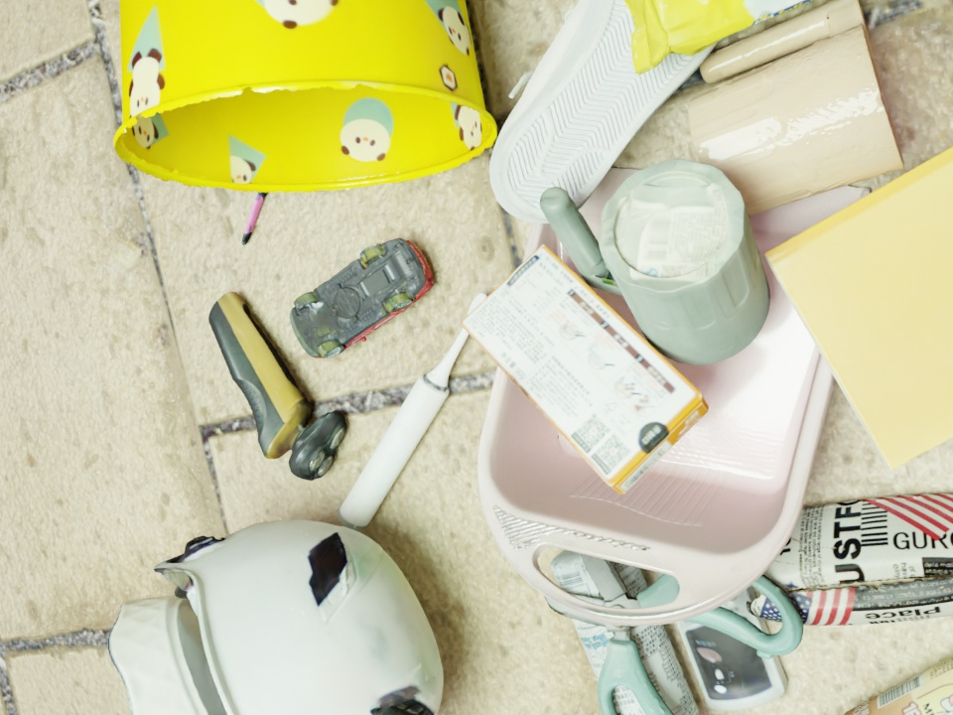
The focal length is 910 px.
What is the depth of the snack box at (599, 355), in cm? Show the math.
Endpoints: (504, 283), (665, 450)
Real span ~ 14.2 cm
Span in pixels = sqrt((665 - 504)**2 + (450 - 283)**2) = 232 px
Depth = focal length * real span / span in pixels = 910 * 14.2 / 232 = 55.7 cm
